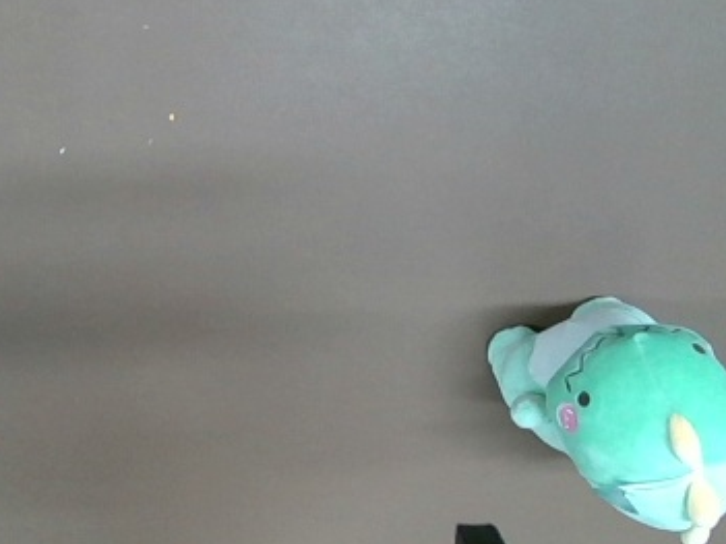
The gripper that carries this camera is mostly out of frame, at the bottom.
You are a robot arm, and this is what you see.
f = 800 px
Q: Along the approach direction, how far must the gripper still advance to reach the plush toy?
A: About 257 mm, forward only.
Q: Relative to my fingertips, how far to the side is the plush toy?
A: Estimate: 196 mm to the right.
